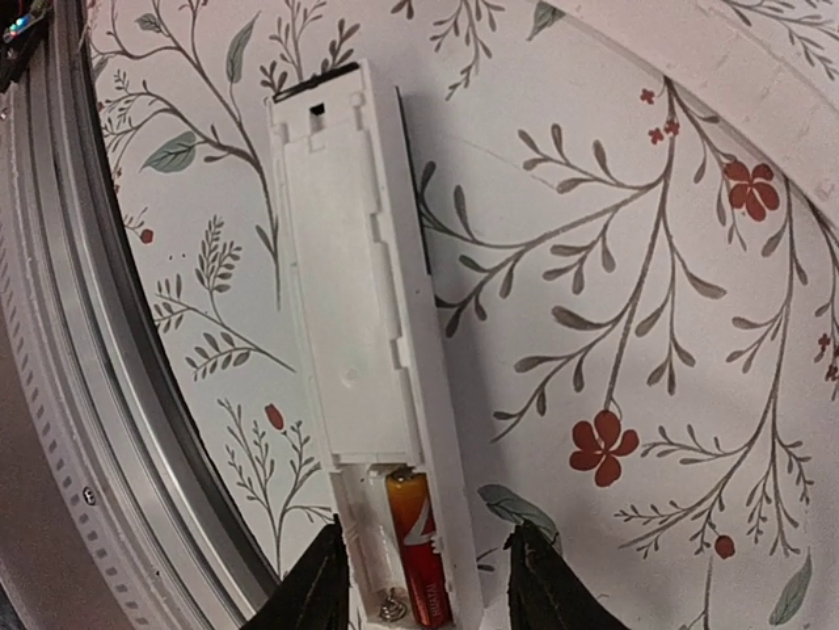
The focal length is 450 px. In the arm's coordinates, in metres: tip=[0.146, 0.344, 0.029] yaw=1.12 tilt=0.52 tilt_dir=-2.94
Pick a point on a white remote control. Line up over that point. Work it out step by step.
White remote control: pixel (355, 302)
Where the gripper would land: (427, 541)
Error right in the image ≈ -0.013 m
Error up in the image ≈ 0.055 m
Image right, in the arm's axes = (cos(yaw), sin(yaw)) = (cos(1.12), sin(1.12)) = (0.436, 0.900)
Image up, in the arm's axes = (-sin(yaw), cos(yaw)) = (-0.900, 0.436)
Move = error right * image right + error up * image up = -0.013 * (0.436, 0.900) + 0.055 * (-0.900, 0.436) = (-0.055, 0.012) m
Target = tip + move = (0.146, 0.344) + (-0.055, 0.012) = (0.091, 0.356) m
Length of the move = sqrt((-0.055)^2 + 0.012^2) = 0.056 m
Lined up before the move (within 0.02 m)? 0.056 >= 0.02, so no
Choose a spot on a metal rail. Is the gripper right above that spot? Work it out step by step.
Metal rail: pixel (79, 395)
Where the gripper would land: (427, 541)
Error right in the image ≈ -0.187 m
Error up in the image ≈ 0.014 m
Image right, in the arm's axes = (cos(yaw), sin(yaw)) = (cos(1.12), sin(1.12)) = (0.436, 0.900)
Image up, in the arm's axes = (-sin(yaw), cos(yaw)) = (-0.900, 0.436)
Move = error right * image right + error up * image up = -0.187 * (0.436, 0.900) + 0.014 * (-0.900, 0.436) = (-0.094, -0.162) m
Target = tip + move = (0.146, 0.344) + (-0.094, -0.162) = (0.052, 0.182) m
Length of the move = sqrt((-0.094)^2 + (-0.162)^2) = 0.187 m
Lined up (within 0.02 m)? 0.187 >= 0.02, so no
